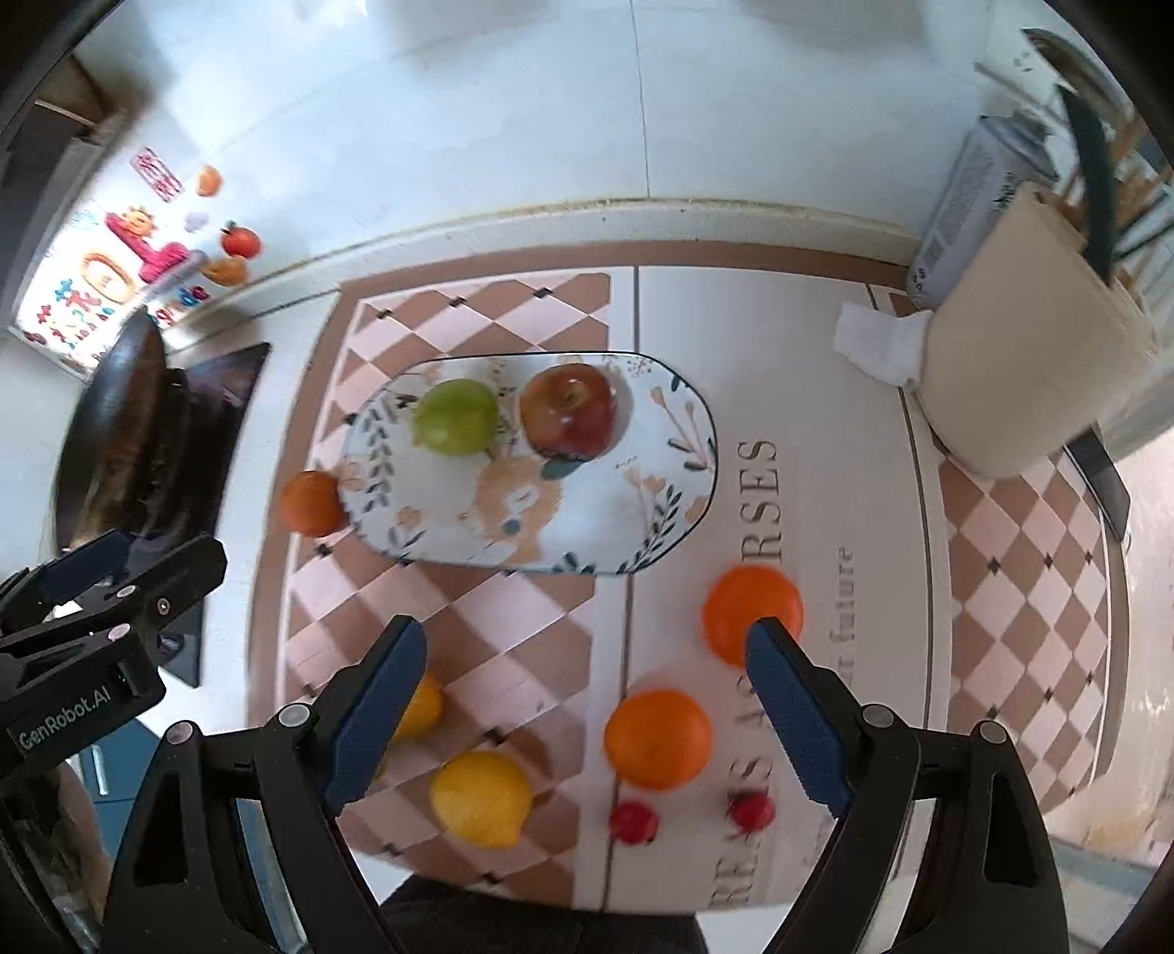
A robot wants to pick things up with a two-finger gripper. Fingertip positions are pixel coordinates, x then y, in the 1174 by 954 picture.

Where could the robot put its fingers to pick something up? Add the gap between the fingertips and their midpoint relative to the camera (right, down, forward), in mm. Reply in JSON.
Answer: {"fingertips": [[716, 827], [784, 788]], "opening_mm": 50, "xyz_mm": [109, 202, 229]}

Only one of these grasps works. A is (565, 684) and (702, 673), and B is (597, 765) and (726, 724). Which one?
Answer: B

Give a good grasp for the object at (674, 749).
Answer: [[589, 740], [726, 726]]

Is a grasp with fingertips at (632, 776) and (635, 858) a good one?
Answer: No

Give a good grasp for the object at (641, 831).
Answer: [[594, 816], [674, 820]]

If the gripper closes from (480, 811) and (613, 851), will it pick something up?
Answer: No

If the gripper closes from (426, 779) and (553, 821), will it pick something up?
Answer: Yes

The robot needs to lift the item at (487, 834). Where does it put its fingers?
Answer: [[444, 746], [541, 837]]

